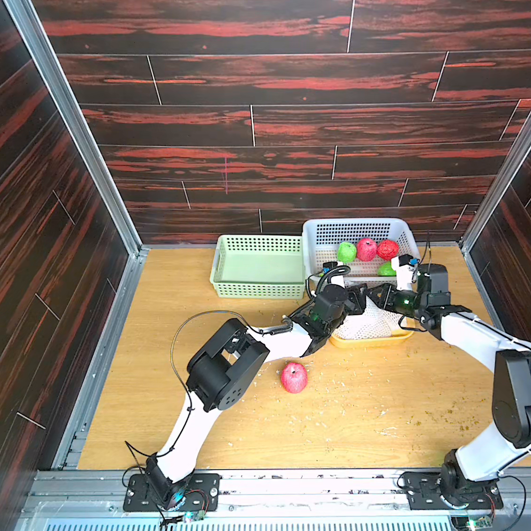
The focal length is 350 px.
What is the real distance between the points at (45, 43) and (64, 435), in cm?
92.3
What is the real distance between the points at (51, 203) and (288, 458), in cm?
82.0
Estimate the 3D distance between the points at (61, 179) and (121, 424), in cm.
62.5
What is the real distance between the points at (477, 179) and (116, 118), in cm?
104.4
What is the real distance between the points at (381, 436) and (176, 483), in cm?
47.5
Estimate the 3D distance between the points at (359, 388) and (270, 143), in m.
0.699
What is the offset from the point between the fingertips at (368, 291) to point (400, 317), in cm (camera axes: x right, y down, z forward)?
5.1, 5.9, -10.3
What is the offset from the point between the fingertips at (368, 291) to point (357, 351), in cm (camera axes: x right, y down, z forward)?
-2.2, 16.8, 3.4
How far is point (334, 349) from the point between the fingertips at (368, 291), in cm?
18.8
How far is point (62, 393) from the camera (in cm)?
87.0
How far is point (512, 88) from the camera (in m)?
0.853
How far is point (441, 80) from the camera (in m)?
0.825
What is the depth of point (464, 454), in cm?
64.1
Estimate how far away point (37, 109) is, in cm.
78.8
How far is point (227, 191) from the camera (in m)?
1.069
